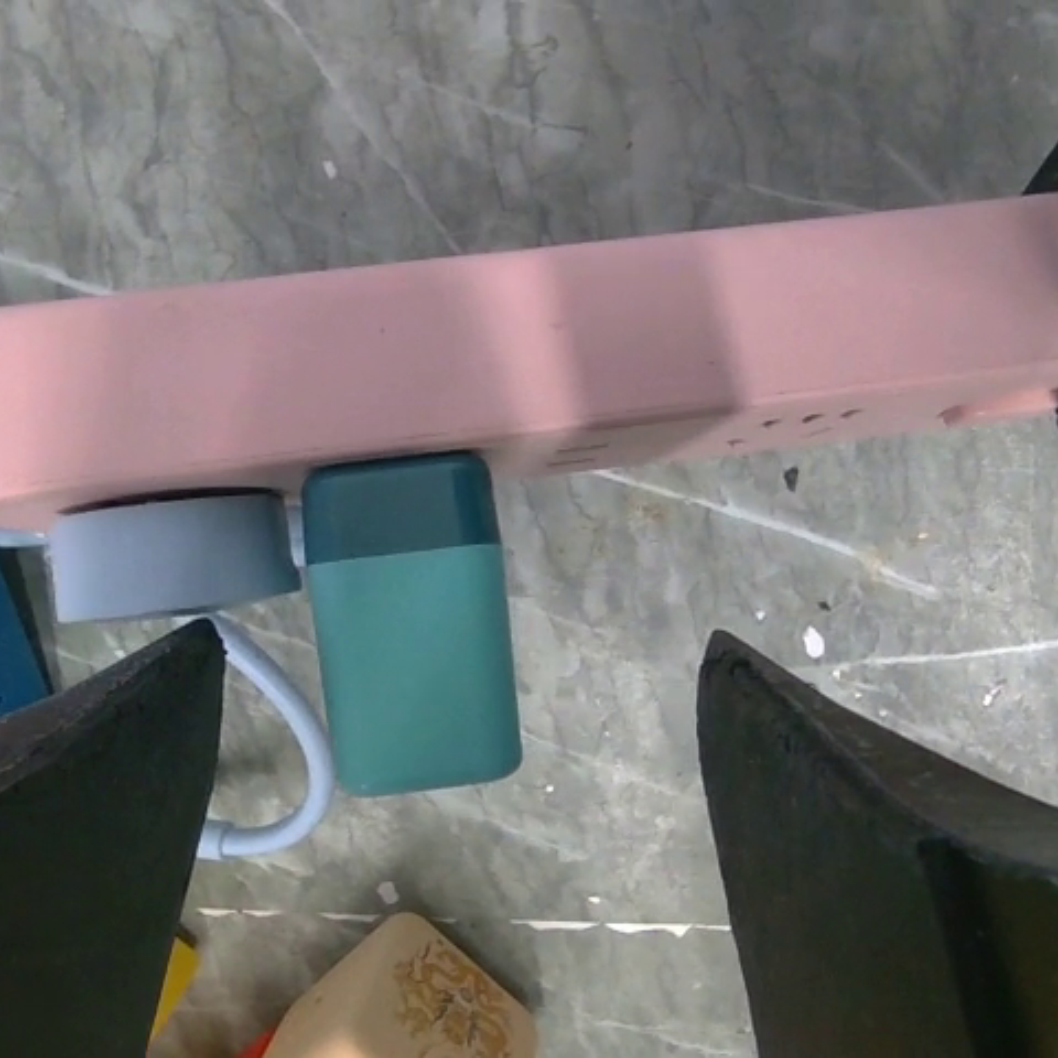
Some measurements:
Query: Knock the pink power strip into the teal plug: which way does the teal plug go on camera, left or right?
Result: left
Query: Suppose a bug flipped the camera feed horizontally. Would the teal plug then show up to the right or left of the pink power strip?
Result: right
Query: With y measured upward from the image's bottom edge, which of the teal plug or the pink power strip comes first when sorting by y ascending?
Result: the teal plug
